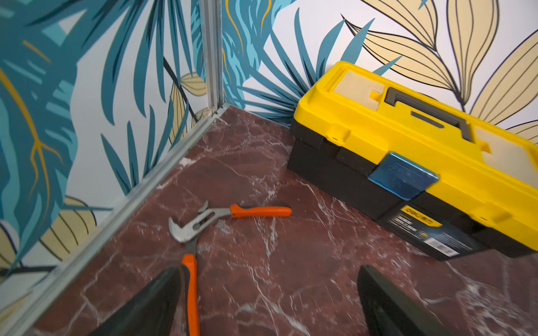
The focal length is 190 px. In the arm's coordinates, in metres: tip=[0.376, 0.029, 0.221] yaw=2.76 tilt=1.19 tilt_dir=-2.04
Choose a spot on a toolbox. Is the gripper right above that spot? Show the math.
Toolbox: pixel (378, 140)
Spot straight below the gripper: (234, 315)
Offset right in the picture ≈ 0.164 m
Offset up in the picture ≈ 0.174 m
Picture right, in the arm's axes = (cos(yaw), sin(yaw)) = (cos(2.76), sin(2.76)) = (-0.928, 0.372)
Picture up, in the arm's axes = (-sin(yaw), cos(yaw)) = (-0.372, -0.928)
Move = offset right · picture right + offset up · picture up = 0.164 · (-0.928, 0.372) + 0.174 · (-0.372, -0.928) = (-0.217, -0.100) m
Target = tip + move = (0.376, 0.029) + (-0.217, -0.100) = (0.159, -0.071) m
Distance to move = √((-0.217)² + (-0.100)²) = 0.239 m
Lined up (within 0.02 m)? 0.239 ≥ 0.02, so no
